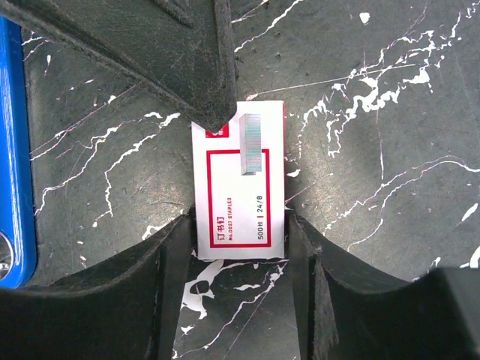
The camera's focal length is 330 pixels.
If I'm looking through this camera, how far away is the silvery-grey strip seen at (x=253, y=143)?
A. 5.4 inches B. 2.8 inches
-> A
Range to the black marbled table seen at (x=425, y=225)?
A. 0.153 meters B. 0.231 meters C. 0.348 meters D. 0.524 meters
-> A
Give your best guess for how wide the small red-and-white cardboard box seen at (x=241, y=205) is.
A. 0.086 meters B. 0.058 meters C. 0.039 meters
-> C
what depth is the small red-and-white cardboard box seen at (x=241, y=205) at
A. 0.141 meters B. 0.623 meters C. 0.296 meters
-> A
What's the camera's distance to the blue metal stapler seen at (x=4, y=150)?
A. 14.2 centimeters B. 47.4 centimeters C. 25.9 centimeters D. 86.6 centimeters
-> A
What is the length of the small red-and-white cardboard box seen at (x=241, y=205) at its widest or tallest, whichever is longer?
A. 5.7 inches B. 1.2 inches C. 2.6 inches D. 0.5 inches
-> C
